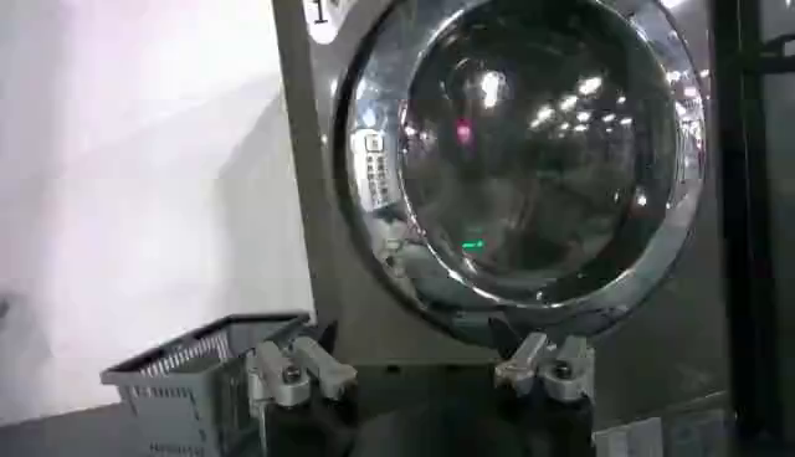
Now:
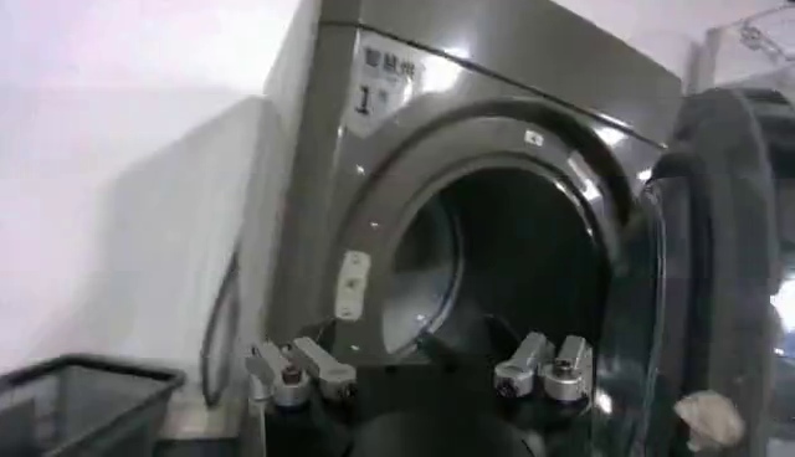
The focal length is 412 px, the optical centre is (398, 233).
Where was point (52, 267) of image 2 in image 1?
[197, 256]
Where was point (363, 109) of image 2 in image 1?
[321, 20]
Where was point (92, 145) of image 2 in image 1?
[191, 156]
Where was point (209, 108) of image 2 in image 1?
[262, 94]
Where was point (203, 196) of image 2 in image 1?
[281, 169]
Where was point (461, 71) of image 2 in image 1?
out of view
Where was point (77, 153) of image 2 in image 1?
[184, 165]
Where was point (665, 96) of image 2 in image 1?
out of view
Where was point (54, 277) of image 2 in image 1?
[200, 263]
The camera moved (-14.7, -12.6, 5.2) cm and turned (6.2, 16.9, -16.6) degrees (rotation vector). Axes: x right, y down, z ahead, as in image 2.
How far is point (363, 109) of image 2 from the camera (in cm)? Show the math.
In image 1: (321, 20)
Lens distortion: small
Without the rotation = (321, 20) rotated by (-6.2, -16.9, 16.6) degrees = (256, 28)
Parallax in x = 256 − 363 = -107 px
Pixels from centre = 256 − 398 = -142 px
Depth = (focal length × move right − pixels from centre × move ahead) ÷ parallax = (412 × (-14.7) − (-142) × 5.2) ÷ (-107) = (-6056.4 − (-738.4)) ÷ (-107) = -5318 ÷ (-107) = 49.7 cm
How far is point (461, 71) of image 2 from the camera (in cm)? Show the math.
In image 1: out of view, so can't triangulate
Depth ≈ 53.7 cm
